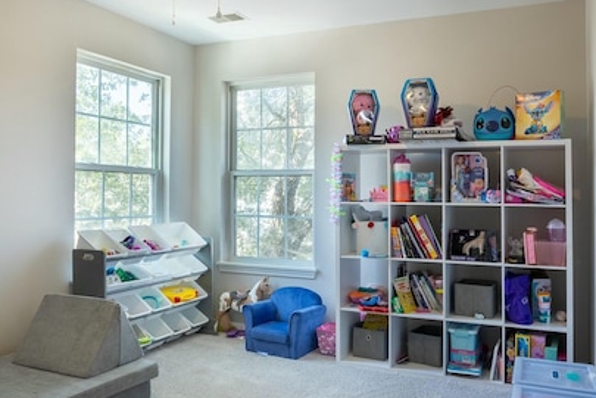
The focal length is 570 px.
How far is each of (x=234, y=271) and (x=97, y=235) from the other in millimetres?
1466

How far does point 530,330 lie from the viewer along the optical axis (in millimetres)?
3831

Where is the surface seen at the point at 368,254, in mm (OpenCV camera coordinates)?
(492, 394, 4109)

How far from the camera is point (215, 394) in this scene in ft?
10.9

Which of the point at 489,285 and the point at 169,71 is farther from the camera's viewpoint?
the point at 169,71

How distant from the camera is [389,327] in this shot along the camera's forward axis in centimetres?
404

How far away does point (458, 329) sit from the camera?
12.8ft

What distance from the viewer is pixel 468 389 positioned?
11.8 ft

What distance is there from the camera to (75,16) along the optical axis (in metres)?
3.85

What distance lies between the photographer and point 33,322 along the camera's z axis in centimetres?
310

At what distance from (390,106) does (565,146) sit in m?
1.29

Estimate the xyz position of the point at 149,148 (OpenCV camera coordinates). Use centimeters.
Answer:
(-124, -42, 469)

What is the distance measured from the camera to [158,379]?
3530 millimetres

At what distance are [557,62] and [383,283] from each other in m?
1.94

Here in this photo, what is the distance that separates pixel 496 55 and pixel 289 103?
1.63 m

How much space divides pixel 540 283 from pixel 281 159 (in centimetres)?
222

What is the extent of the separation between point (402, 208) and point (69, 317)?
240 cm

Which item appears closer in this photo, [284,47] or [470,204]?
[470,204]

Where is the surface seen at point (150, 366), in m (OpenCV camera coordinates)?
(-0.81, 0.92, 3.06)

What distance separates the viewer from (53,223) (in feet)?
12.0
